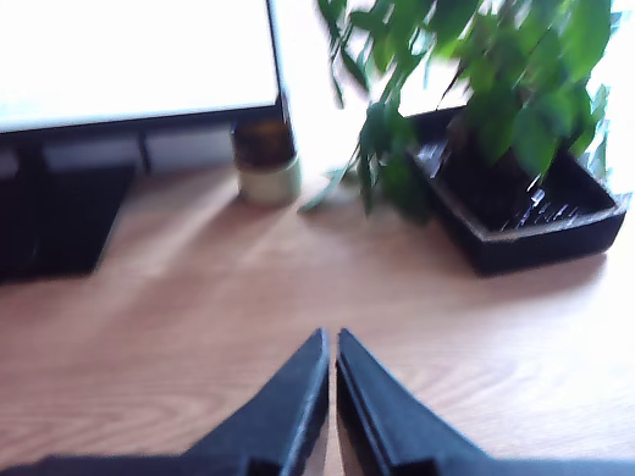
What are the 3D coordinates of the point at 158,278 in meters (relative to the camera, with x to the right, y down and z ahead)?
(-0.133, 0.034, 0.465)

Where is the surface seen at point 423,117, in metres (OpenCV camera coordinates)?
(0.108, -0.123, 0.563)

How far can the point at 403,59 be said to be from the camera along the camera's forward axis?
431 mm

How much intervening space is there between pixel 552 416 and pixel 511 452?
0.036 meters

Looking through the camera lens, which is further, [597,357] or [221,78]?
[221,78]

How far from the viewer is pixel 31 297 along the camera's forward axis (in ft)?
1.521

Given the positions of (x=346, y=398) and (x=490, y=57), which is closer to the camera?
(x=346, y=398)

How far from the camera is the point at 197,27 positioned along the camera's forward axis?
400 millimetres

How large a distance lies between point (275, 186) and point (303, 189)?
37 mm

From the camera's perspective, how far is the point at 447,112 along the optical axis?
1.847ft

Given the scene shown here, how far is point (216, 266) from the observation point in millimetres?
470

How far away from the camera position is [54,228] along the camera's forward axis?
525 mm

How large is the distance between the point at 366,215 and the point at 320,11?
178 mm

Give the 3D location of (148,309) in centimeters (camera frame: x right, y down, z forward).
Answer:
(-13.3, 5.6, 43.9)

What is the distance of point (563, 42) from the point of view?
0.376 meters

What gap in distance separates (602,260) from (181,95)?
0.349 metres

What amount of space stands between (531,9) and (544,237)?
0.158 meters

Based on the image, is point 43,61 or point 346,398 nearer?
point 346,398

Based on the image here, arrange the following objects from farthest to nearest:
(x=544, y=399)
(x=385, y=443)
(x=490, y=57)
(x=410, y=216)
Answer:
(x=410, y=216)
(x=490, y=57)
(x=544, y=399)
(x=385, y=443)

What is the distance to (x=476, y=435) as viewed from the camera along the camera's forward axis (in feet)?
1.068

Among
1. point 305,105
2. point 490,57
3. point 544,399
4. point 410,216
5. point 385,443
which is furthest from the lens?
point 305,105

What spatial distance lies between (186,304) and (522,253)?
0.855 feet

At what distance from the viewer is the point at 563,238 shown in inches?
16.14
